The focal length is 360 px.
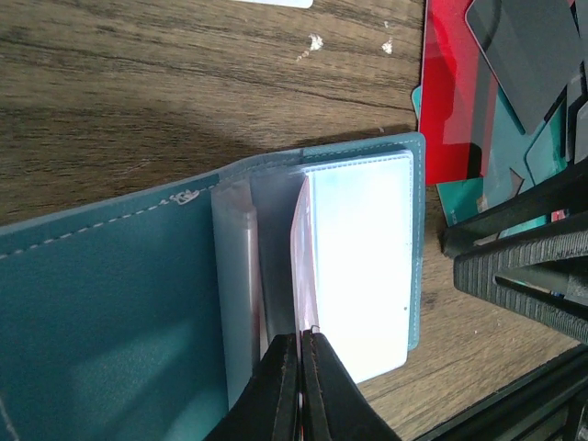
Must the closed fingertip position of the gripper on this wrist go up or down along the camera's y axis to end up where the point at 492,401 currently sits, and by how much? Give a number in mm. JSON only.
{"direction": "down", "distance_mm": 93}

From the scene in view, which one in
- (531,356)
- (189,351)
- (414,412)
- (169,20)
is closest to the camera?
(169,20)

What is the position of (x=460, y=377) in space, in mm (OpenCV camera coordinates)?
(101, 95, 220)

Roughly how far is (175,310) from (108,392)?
0.031m

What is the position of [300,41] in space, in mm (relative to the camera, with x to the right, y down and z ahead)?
(1, -59, 117)

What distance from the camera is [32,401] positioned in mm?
96

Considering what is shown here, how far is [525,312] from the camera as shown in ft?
0.466

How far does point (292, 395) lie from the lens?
0.223 feet

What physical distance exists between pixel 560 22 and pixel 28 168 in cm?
24.1

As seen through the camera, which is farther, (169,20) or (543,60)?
(543,60)

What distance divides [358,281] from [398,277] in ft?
0.071

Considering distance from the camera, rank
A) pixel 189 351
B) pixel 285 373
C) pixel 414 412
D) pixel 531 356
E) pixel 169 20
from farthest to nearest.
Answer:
pixel 531 356, pixel 414 412, pixel 189 351, pixel 169 20, pixel 285 373

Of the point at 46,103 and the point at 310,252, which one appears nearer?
the point at 46,103

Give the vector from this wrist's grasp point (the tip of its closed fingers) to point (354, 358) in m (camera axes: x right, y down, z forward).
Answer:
(0.023, 0.021, 0.053)

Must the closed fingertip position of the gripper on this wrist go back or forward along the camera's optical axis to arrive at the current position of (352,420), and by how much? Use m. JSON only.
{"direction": "back", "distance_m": 0.040}

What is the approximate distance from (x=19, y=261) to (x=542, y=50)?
0.238 m

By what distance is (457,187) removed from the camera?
17.5cm

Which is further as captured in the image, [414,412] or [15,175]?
[414,412]

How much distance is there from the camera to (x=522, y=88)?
0.183 m

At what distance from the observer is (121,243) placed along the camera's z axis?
0.100 meters

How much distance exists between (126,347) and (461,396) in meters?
0.209

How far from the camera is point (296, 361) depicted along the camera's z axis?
7.9 centimetres

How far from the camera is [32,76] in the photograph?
0.083 meters

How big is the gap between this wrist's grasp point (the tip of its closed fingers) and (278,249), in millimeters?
31

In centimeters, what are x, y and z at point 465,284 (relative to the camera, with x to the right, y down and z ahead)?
(6.9, 2.5, 14.8)

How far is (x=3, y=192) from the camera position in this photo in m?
0.085
